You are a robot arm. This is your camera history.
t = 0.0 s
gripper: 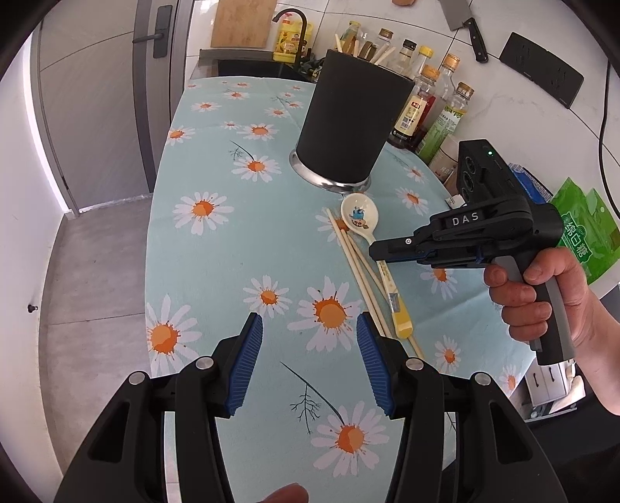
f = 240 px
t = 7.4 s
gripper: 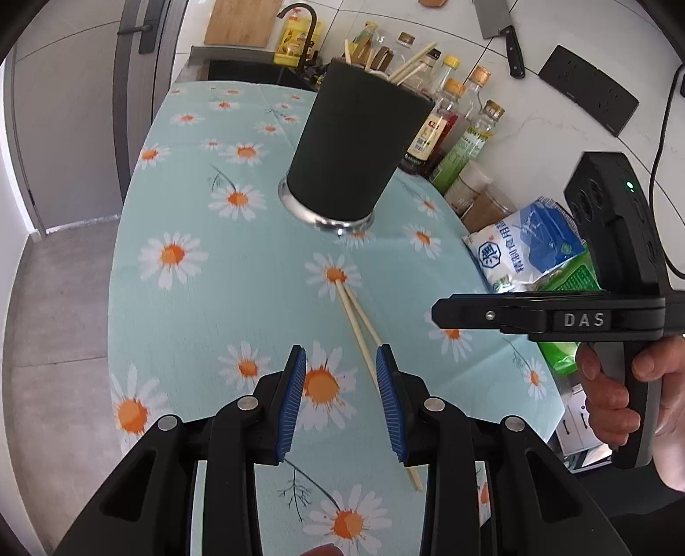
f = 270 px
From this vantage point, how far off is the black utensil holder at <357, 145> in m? 0.217m.
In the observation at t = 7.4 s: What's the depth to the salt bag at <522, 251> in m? Depth: 0.332m.
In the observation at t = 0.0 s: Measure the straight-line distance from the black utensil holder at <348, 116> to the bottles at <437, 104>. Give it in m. Close to 0.329m.
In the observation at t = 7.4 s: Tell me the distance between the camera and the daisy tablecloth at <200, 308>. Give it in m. I'd estimate 0.182m.
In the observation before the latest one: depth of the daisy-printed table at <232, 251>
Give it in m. I'd estimate 0.205m.
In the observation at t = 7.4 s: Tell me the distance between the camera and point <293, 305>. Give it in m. The camera is 0.216m from point <293, 305>.
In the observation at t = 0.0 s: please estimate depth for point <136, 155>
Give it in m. Around 0.986m.
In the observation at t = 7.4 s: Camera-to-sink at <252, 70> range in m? 0.777m from the camera.
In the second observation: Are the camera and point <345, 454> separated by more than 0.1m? Yes
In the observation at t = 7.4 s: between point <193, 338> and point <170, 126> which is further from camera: Point <170, 126> is the farther one.
